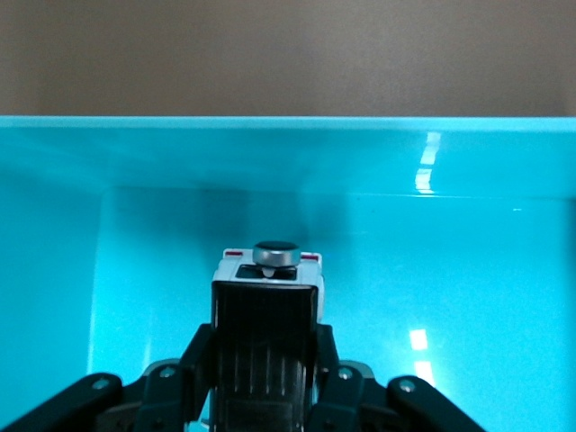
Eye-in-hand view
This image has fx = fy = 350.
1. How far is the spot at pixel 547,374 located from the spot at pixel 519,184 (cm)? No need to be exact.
11 centimetres
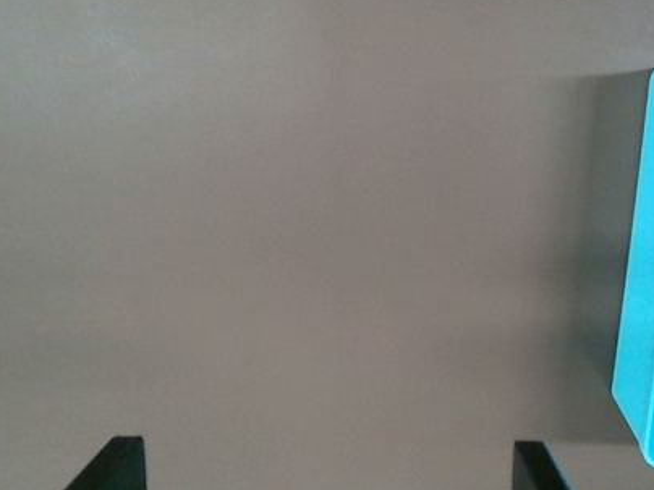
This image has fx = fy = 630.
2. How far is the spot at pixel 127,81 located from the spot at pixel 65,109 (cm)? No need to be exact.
6 centimetres
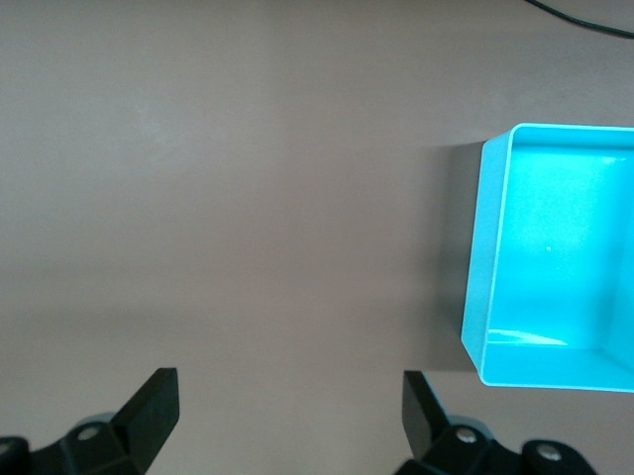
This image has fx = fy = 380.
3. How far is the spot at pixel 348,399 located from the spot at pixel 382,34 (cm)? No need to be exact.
53 centimetres
